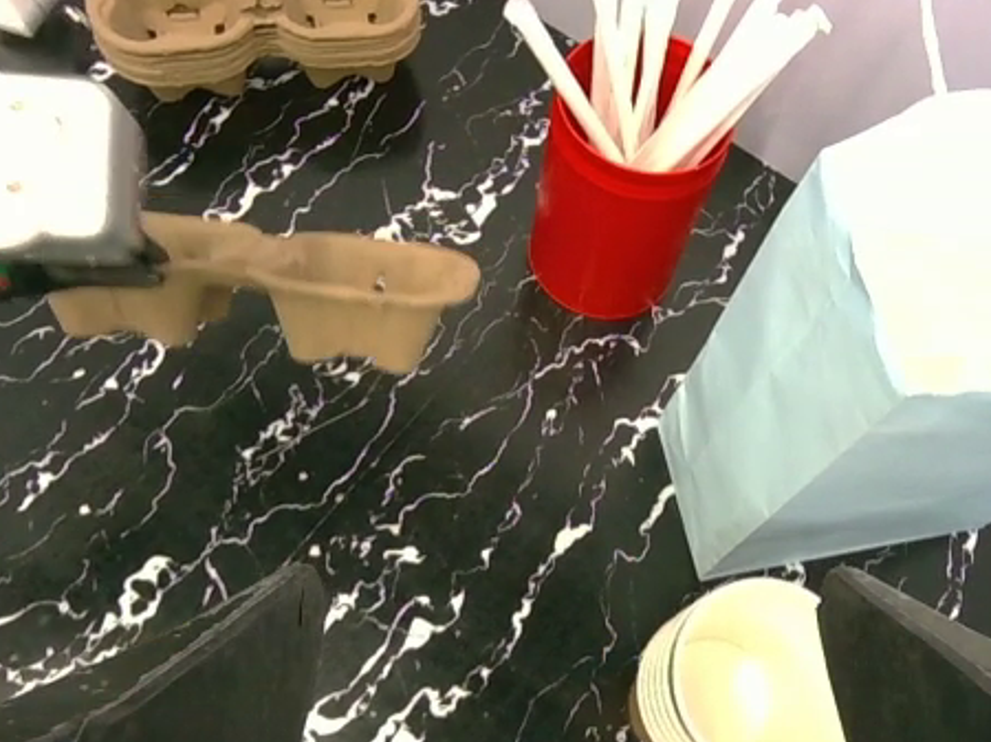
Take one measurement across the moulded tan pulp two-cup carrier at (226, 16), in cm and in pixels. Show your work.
Actual size ~ 21.0 cm
Edge pixels: (89, 16), (419, 16)
Size in the image = 419 - 89 = 330 px
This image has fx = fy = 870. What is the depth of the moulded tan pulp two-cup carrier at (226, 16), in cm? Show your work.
Distance = focal length * actual size / size in the image = 870 * 21.0 / 330 = 55.4 cm
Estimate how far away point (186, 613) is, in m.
0.495
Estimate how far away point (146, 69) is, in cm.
55.8
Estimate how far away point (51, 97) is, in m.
0.210
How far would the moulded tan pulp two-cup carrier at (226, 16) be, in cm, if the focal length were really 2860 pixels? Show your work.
Distance = focal length * actual size / size in the image = 2860 * 21.0 / 330 = 182.0 cm
